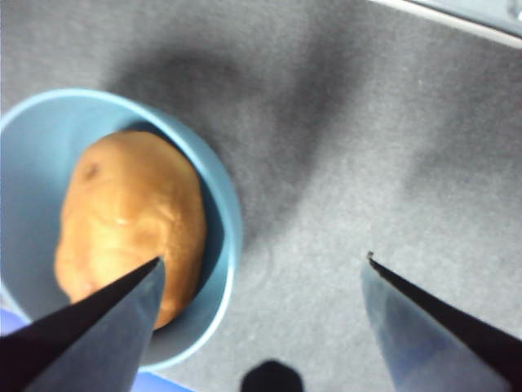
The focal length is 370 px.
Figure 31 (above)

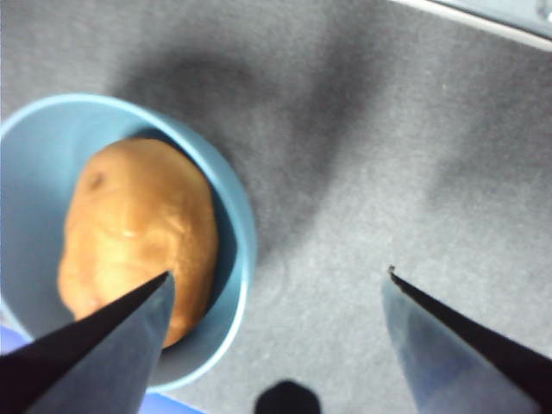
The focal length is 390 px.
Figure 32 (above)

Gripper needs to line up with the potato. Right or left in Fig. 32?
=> left
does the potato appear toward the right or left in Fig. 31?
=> left
